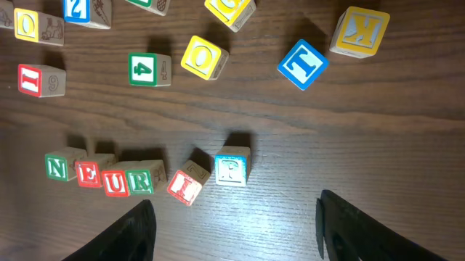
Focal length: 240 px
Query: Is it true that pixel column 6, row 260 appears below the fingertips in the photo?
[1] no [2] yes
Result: 2
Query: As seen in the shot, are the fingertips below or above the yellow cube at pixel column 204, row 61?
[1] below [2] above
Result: 1
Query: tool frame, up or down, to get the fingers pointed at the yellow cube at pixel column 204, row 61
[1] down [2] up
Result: 2
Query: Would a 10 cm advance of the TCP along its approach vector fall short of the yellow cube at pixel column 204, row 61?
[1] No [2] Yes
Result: 2
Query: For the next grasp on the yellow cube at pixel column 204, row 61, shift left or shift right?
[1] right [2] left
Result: 2
